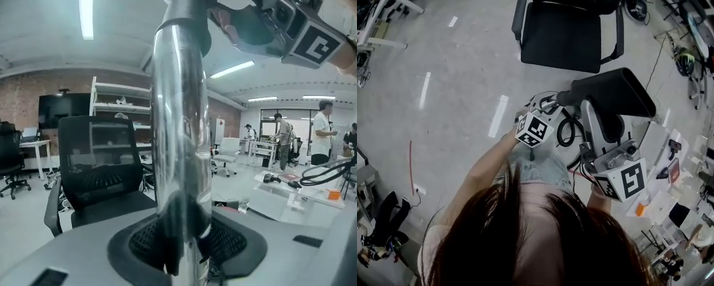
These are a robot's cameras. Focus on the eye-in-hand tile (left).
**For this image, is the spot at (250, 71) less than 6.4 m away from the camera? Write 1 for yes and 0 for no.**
1

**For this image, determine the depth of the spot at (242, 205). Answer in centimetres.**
about 125.3 cm

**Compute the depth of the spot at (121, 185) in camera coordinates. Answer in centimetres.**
about 67.8 cm

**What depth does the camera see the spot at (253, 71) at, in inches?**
about 109.0 in

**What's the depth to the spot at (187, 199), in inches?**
about 2.5 in

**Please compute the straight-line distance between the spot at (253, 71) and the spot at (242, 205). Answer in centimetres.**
about 380.0 cm

